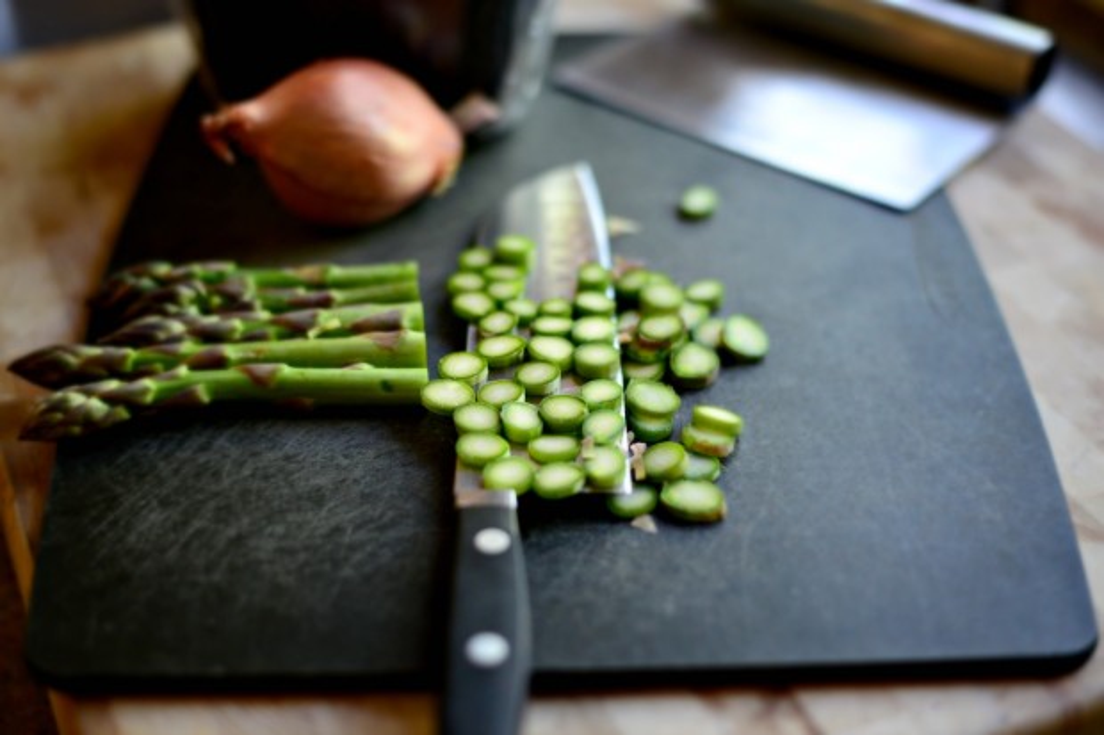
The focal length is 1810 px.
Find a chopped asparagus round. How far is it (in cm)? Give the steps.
Pixel: (693, 500)
Edges: (659, 493), (727, 508)
Size in pixels = sqrt((727 - 659)^2 + (508 - 493)^2) = 70 px
True size: about 1.8 cm
Depth = focal length * true size / size in pixels = 1810 * 1.8 / 70 = 46.5 cm
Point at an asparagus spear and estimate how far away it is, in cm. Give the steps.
Pixel: (218, 356)
Edges: (11, 367), (424, 346)
Size in pixels = sqrt((424 - 11)^2 + (367 - 346)^2) = 414 px
True size: about 11.5 cm
Depth = focal length * true size / size in pixels = 1810 * 11.5 / 414 = 50.3 cm
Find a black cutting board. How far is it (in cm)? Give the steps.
Pixel: (757, 595)
Edges: (54, 497), (1042, 435)
Size in pixels = sqrt((1042 - 54)^2 + (497 - 435)^2) = 990 px
True size: about 25.6 cm
Depth = focal length * true size / size in pixels = 1810 * 25.6 / 990 = 46.8 cm
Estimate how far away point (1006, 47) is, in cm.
61.0
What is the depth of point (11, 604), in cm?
50.9
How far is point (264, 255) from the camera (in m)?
0.557
